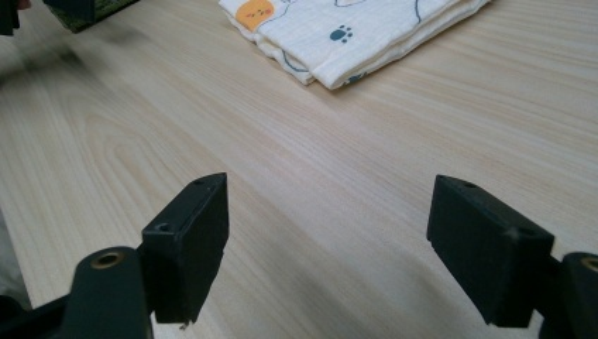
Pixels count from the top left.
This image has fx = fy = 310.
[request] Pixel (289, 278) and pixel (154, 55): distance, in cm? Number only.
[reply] 22.2
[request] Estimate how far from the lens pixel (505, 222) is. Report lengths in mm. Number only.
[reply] 64
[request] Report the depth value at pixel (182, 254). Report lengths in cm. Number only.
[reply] 6.2
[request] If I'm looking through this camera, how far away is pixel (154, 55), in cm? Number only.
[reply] 25.3
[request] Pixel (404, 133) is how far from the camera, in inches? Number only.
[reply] 6.1
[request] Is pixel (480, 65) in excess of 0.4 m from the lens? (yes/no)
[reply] no
